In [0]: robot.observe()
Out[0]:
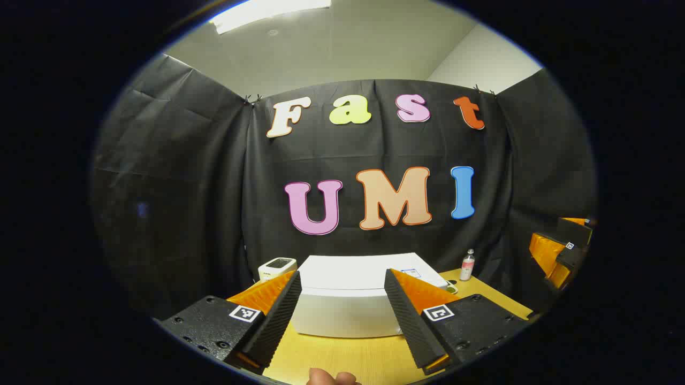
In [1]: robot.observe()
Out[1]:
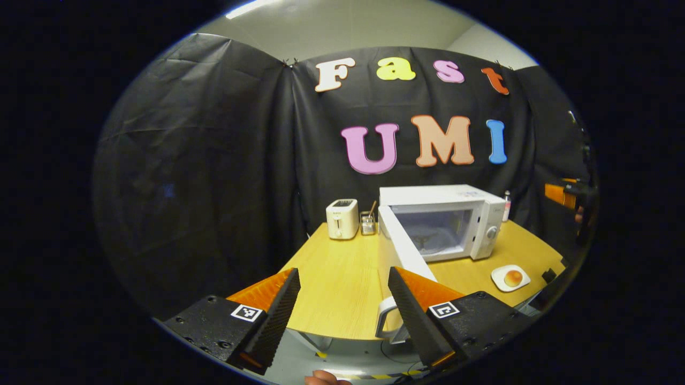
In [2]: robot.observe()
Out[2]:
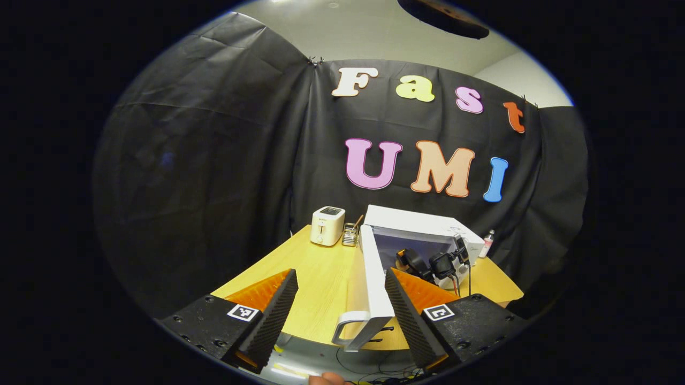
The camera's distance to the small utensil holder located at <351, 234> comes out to 85.3cm.
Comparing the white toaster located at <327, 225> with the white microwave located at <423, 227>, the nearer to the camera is the white microwave.
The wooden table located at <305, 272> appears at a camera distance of 55.8cm.
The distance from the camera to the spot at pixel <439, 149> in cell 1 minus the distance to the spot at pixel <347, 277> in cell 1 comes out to 29.2cm.
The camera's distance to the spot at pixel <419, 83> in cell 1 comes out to 74.4cm.
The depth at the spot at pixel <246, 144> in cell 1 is 65.2cm.
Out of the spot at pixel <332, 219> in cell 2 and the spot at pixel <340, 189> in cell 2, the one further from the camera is the spot at pixel <340, 189> in cell 2.
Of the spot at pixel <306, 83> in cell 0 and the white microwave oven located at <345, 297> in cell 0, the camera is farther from the spot at pixel <306, 83> in cell 0.
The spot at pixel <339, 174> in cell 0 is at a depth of 86.4cm.
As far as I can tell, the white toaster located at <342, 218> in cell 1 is 74.9cm from the camera.
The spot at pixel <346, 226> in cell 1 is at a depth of 75.9cm.
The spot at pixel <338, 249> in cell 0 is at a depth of 83.6cm.
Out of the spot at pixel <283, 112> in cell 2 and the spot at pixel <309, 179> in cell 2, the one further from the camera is the spot at pixel <309, 179> in cell 2.
